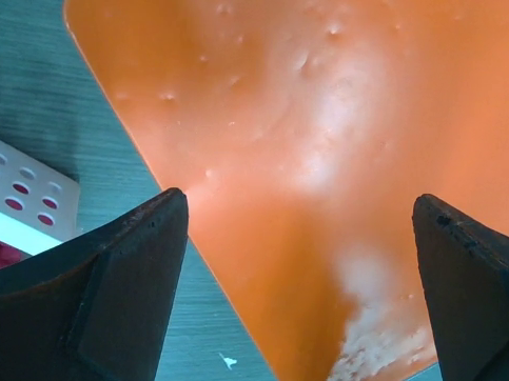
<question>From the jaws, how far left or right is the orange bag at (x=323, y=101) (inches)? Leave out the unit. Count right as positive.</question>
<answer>0.4</answer>
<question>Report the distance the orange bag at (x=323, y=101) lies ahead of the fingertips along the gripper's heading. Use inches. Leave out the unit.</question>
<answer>2.7</answer>
